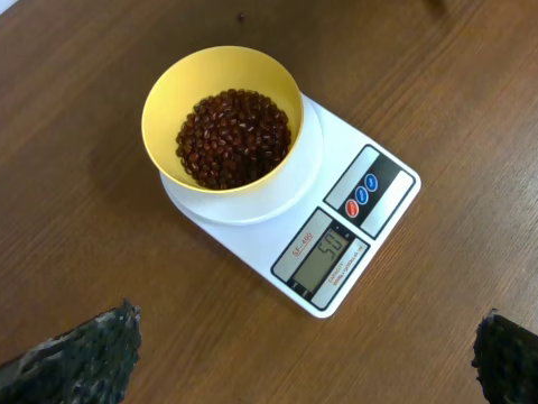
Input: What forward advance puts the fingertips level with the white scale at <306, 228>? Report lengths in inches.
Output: 7.7 inches.
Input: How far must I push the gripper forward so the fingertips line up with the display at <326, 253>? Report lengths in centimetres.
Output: 18.5 centimetres.
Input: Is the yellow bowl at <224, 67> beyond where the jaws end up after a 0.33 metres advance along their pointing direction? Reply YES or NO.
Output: NO.
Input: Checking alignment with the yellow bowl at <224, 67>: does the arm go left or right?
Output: Left.
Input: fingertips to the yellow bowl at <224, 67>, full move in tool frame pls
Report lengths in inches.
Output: Left: 2.9 inches / up: 1.6 inches / forward: 9.7 inches.
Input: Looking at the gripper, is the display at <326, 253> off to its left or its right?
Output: Right.
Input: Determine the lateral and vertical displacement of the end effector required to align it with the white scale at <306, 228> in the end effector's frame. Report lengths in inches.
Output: Left: 0.2 inches / down: 3.2 inches.
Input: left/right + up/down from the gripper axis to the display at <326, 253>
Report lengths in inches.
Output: Right: 0.4 inches / down: 3.9 inches.
